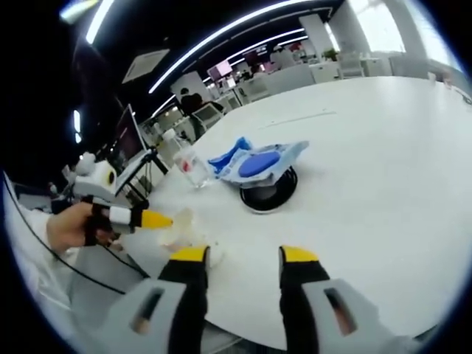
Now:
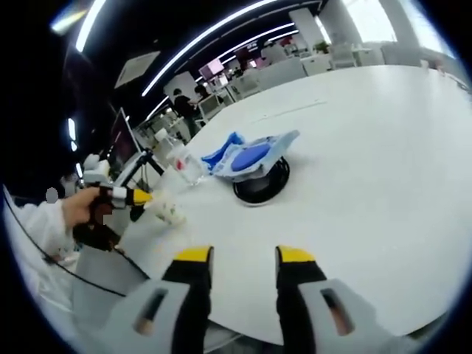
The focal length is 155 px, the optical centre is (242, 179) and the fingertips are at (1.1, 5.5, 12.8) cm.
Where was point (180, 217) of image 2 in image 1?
[184, 219]
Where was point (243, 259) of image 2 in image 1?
[247, 265]
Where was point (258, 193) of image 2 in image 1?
[265, 201]
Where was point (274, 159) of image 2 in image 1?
[283, 168]
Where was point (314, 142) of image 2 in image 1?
[322, 151]
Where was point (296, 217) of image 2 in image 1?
[302, 226]
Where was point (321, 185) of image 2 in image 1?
[328, 196]
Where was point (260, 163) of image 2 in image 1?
[270, 172]
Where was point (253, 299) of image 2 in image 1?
[255, 303]
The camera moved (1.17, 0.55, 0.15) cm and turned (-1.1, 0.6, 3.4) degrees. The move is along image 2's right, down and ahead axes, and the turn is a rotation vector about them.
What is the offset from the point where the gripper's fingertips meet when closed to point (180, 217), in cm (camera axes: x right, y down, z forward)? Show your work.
Same point in image 1: (184, 219)
Lens distortion: small
Without the rotation = (184, 219) rotated by (1.1, -0.6, -3.4) degrees = (185, 219)
Parallax in x = 185 - 180 = 5 px, too small to triangulate
Estimated depth ~ 31.9 cm
Right of the camera ~ -14.0 cm
Down from the camera ~ 8.7 cm
From the fingertips = (right, down, depth) - fingertips = (-14.0, 8.7, 31.9) - (1.1, 5.5, 12.8) = (-15.1, 3.2, 19.1) cm
Between the fingers? no
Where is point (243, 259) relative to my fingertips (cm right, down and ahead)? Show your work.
Same point in image 1: (247, 265)
Lens distortion: too large to triangulate
Estimated depth ~ 19.0 cm
Right of the camera ~ 0.0 cm
Down from the camera ~ 11.0 cm
From the fingertips = (right, down, depth) - fingertips = (0.0, 11.0, 19.0) - (1.1, 5.5, 12.8) = (-1.1, 5.5, 6.2) cm
Between the fingers? no
